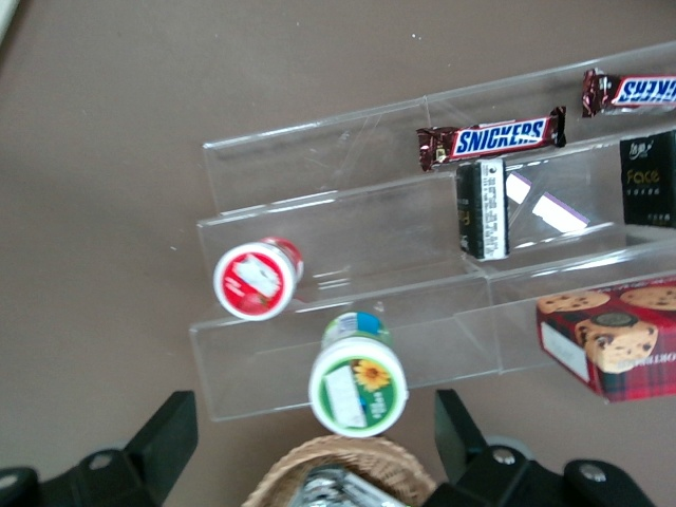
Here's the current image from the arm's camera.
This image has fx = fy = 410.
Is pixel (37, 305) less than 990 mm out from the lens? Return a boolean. True
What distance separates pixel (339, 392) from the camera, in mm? 226 mm.
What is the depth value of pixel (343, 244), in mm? 440 mm.
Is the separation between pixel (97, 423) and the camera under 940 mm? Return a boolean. True
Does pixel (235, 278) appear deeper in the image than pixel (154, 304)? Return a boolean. False
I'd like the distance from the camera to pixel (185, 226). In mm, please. 451 mm.
